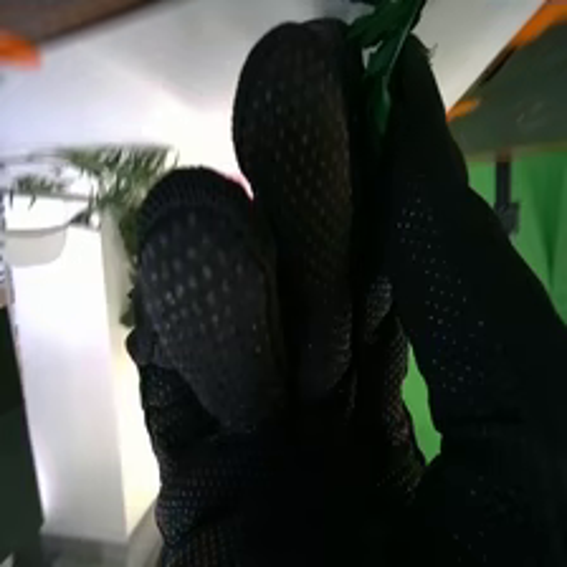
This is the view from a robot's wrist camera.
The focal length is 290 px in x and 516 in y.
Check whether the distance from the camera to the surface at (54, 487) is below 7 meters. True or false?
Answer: True.
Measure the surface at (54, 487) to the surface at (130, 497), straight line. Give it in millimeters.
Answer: 814 millimeters.
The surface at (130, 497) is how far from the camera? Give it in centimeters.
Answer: 303.6 centimeters.
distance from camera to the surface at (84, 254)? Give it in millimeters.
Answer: 2811 millimeters.
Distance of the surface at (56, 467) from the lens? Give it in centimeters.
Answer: 300.8 centimeters.
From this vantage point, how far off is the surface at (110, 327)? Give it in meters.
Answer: 2.842 meters.
